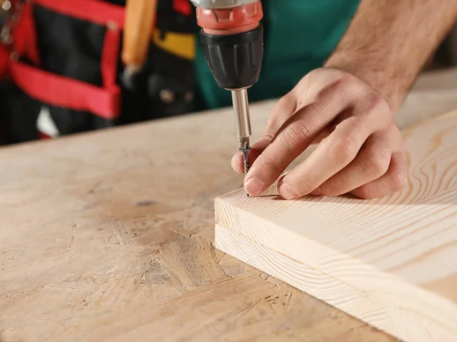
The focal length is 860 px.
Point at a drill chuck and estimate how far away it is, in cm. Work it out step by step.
Position in the image: (234, 57)
Edges: (201, 40), (260, 70)
Span in the image = sqrt((260 - 201)^2 + (70 - 40)^2) = 66 px
Physical span ≈ 4.8 cm
Depth = focal length * physical span / span in the image = 860 * 4.8 / 66 = 62.5 cm
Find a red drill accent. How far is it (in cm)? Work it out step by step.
Position in the image: (230, 18)
Edges: (197, 22), (262, 15)
Span in the image = sqrt((262 - 197)^2 + (22 - 15)^2) = 65 px
Physical span ≈ 4.6 cm
Depth = focal length * physical span / span in the image = 860 * 4.6 / 65 = 60.9 cm
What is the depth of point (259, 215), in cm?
66.1
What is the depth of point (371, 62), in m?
0.812
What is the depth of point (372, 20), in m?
0.865
